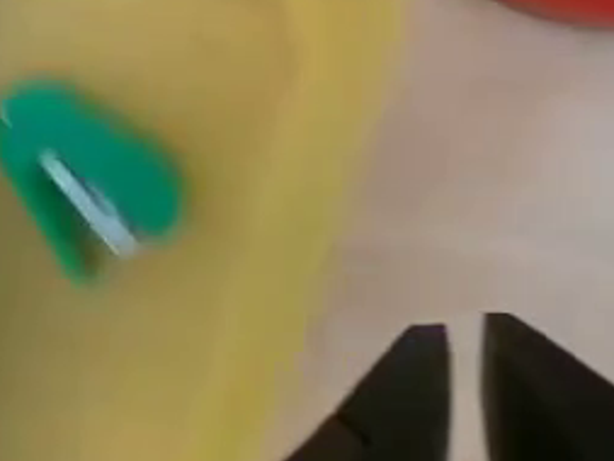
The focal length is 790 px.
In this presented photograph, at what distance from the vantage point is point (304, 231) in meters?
0.172

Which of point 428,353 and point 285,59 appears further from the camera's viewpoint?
point 285,59

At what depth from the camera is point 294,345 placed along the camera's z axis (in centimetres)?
17.7

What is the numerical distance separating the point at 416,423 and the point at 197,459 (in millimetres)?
119

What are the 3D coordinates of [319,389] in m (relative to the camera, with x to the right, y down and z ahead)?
(0.003, 0.036, 0.179)

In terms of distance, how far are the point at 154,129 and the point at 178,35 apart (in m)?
0.020

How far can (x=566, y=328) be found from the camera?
17.9cm

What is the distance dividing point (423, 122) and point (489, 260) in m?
0.035

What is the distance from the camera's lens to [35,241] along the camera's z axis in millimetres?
170

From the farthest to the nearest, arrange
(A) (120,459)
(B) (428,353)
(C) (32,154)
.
(A) (120,459) → (C) (32,154) → (B) (428,353)

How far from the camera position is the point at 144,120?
0.165m

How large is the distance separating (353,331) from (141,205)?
54mm

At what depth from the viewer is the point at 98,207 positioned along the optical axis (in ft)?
0.533

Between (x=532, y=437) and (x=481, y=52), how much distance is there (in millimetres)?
108

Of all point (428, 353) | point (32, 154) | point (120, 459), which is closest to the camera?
point (428, 353)

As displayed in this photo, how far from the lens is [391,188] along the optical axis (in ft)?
0.562

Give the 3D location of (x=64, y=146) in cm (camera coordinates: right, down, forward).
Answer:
(-4.7, -1.7, 16.0)

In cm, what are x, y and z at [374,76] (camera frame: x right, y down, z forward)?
(1.5, -3.3, 16.7)

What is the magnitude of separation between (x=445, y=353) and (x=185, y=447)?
10.6 centimetres

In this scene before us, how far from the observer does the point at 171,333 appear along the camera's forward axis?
6.88 inches

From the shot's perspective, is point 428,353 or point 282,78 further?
point 282,78

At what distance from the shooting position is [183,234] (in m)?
0.170
